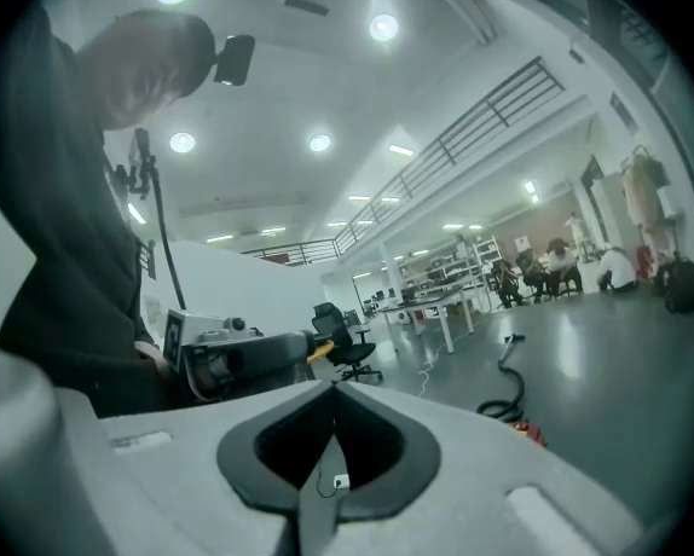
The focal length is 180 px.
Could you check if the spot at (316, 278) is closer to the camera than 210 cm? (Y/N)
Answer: N.
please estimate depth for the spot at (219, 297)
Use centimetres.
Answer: Depth: 310.0 cm.
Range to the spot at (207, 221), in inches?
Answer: 236.6 in from the camera.
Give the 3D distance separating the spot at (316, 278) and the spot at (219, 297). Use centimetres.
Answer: Best guess: 261.4 cm.
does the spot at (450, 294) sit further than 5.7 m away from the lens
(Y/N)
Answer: N.
